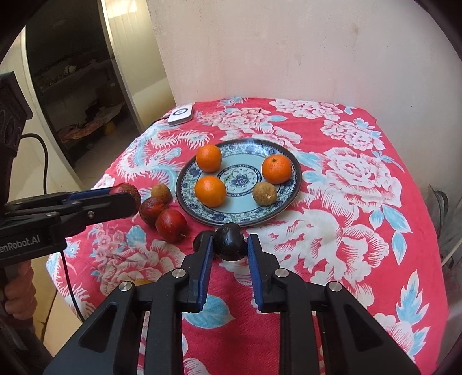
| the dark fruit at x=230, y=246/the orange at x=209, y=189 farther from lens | orange |
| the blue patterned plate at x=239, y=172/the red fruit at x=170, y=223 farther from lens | blue patterned plate |
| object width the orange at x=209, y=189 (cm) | 3.5 |
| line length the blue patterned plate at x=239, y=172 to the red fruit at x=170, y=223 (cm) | 10.9 |
